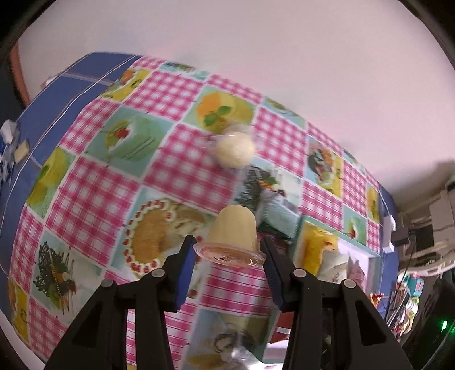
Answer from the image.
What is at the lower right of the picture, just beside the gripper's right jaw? A bin holding assorted small items
How wide do my fingers need to spread to hold the thing at column 234, row 230? Use cm. Format: JSON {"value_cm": 4.1}
Is the checked tablecloth at column 93, row 196 farther from the camera than the thing at column 234, row 230, or is it the other way around? Format: JSON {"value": "checked tablecloth"}
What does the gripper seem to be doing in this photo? Moving a small cup
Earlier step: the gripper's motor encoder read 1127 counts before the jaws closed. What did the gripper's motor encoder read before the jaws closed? 1127 counts
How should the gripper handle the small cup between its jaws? Grip it gently and keep it level so that it isn't squashed or tipped.
